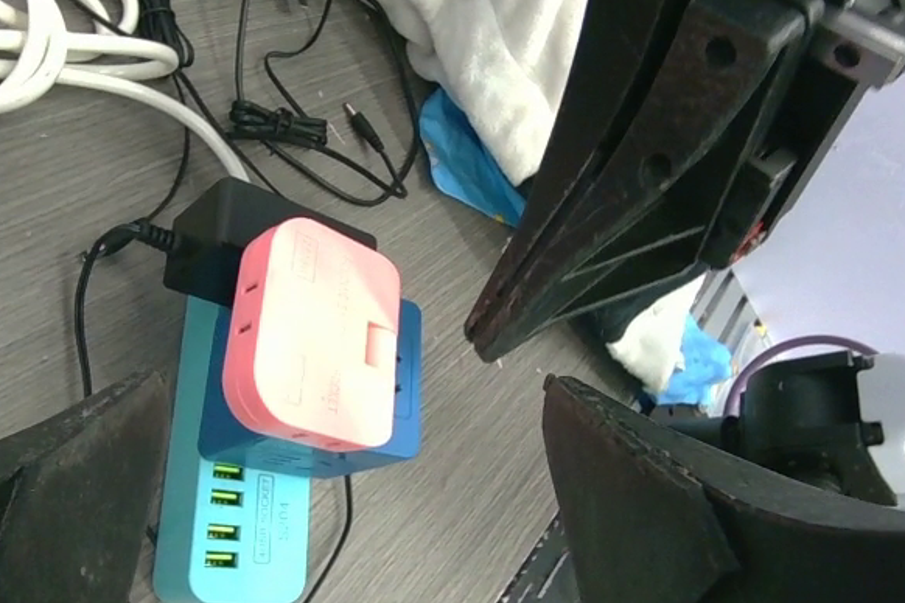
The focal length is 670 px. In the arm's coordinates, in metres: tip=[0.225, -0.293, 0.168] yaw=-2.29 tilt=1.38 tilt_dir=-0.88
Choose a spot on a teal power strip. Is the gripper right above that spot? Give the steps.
Teal power strip: pixel (221, 550)
Where the gripper would land: (261, 426)
Offset right in the picture ≈ 0.030 m, after correcting for the viewing angle (in raw pixels, the point is left of the landing spot)
Offset up in the picture ≈ -0.023 m
Picture right, in the arm's axes = (cos(yaw), sin(yaw)) = (cos(-2.29), sin(-2.29)) = (-0.659, -0.752)
Picture up, in the arm's axes = (-sin(yaw), cos(yaw)) = (0.752, -0.659)
Move = offset right · picture right + offset up · picture up = 0.030 · (-0.659, -0.752) + (-0.023) · (0.752, -0.659) = (-0.037, -0.007) m
Target = tip + move = (0.225, -0.293) + (-0.037, -0.007) = (0.188, -0.300) m
Distance to move = √((-0.037)² + (-0.007)²) = 0.038 m
Lined up (within 0.02 m)? 0.038 ≥ 0.02, so no
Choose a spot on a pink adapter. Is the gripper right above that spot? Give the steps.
Pink adapter: pixel (314, 334)
Where the gripper would land: (261, 426)
Offset right in the picture ≈ 0.013 m
Offset up in the picture ≈ 0.029 m
Picture right, in the arm's axes = (cos(yaw), sin(yaw)) = (cos(-2.29), sin(-2.29)) = (-0.659, -0.752)
Picture up, in the arm's axes = (-sin(yaw), cos(yaw)) = (0.752, -0.659)
Move = offset right · picture right + offset up · picture up = 0.013 · (-0.659, -0.752) + 0.029 · (0.752, -0.659) = (0.013, -0.029) m
Target = tip + move = (0.225, -0.293) + (0.013, -0.029) = (0.238, -0.322) m
Distance to move = √(0.013² + (-0.029)²) = 0.032 m
Lined up (within 0.02 m)? 0.032 ≥ 0.02, so no
